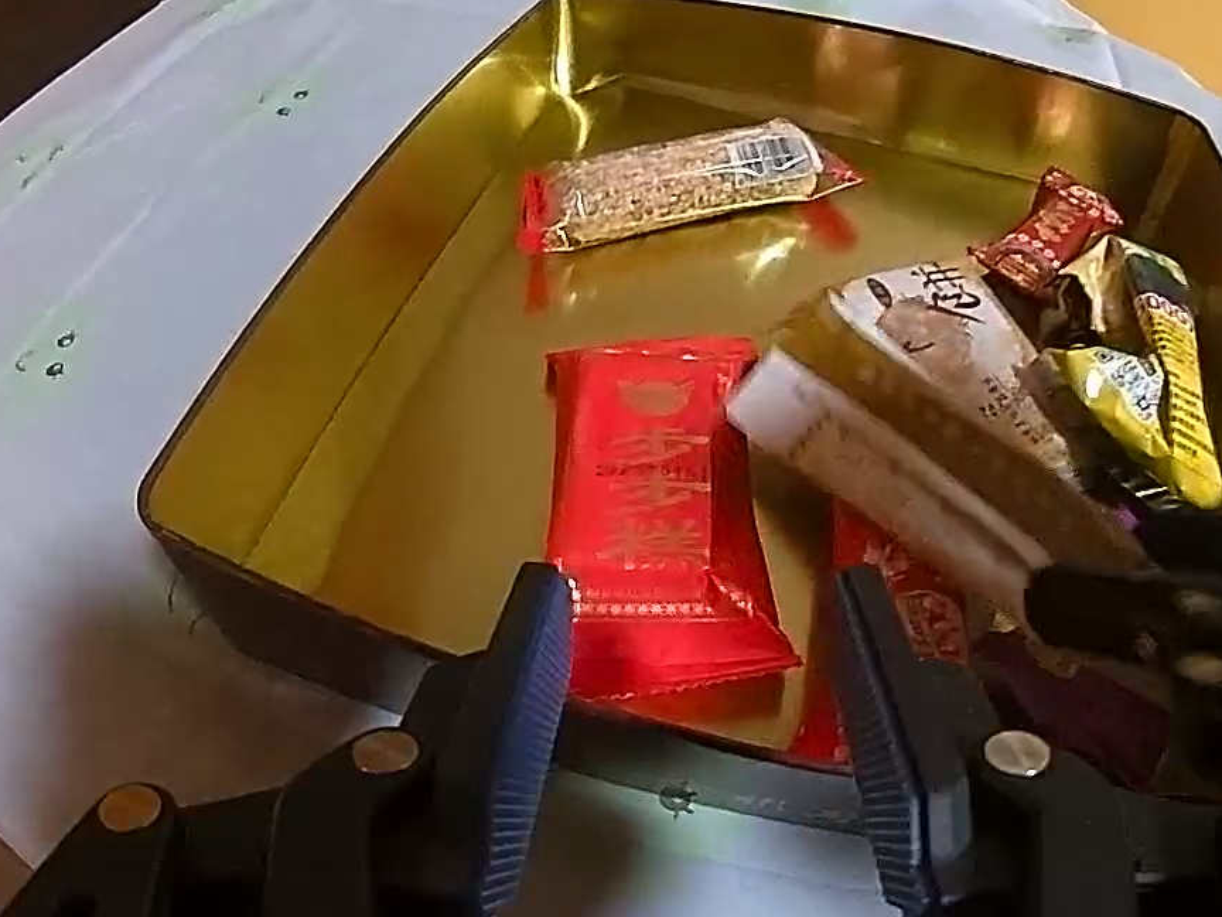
How long is the cereal bar, measured along its longest visible side?
A: 6.8 cm
B: 10.6 cm
Answer: B
What distance is the open tin from the camera at?
A: 28.5 cm
B: 62.2 cm
C: 19.3 cm
D: 42.1 cm
Answer: A
Who is nearer to the camera, the brown-and-white packet near [917, 443] or the cereal bar?
A: the cereal bar
B: the brown-and-white packet
Answer: B
the red packet near [655, 486] or the pale cloth nearer to camera
A: the pale cloth
B: the red packet
Answer: B
Estimate the cereal bar's real width, not how big it looks in the image.
A: 3.0 cm
B: 1.6 cm
C: 5.5 cm
Answer: A
